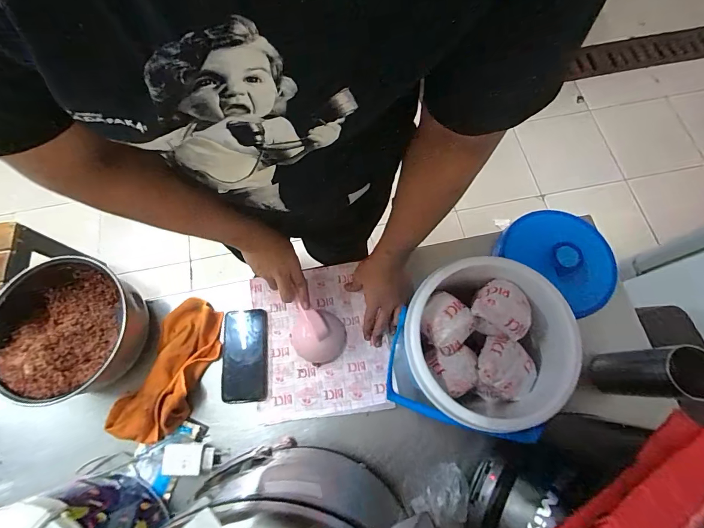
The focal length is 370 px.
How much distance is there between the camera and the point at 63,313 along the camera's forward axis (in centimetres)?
66.8

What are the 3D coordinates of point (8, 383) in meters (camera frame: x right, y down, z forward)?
(-0.536, 0.185, 0.570)

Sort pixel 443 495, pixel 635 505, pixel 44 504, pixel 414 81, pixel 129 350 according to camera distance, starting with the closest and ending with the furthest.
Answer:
pixel 635 505
pixel 414 81
pixel 44 504
pixel 443 495
pixel 129 350

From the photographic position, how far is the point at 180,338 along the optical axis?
68.2cm

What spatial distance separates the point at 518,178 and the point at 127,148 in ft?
5.535

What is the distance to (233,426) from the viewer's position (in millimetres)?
667

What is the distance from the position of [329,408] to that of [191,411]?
248 millimetres

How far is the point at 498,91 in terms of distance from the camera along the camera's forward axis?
1.159 feet

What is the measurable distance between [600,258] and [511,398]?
351 millimetres

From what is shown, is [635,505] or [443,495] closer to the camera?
[635,505]

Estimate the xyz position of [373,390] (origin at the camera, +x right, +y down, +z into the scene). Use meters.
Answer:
(0.039, 0.229, 0.678)

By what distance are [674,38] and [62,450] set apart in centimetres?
283.9

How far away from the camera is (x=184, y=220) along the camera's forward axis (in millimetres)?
498

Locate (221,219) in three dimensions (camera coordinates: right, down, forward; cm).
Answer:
(-19.9, -6.8, 54.9)

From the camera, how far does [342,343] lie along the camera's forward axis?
0.706m

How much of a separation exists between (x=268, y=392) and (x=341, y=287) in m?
0.236

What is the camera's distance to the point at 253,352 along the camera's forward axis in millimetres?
694

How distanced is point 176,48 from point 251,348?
1.900ft

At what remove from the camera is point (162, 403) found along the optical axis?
2.065 ft

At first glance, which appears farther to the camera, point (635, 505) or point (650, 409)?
point (650, 409)

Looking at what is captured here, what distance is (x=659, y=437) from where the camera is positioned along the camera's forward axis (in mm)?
280

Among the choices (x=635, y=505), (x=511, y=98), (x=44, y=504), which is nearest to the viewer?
(x=635, y=505)

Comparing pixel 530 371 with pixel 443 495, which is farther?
pixel 443 495
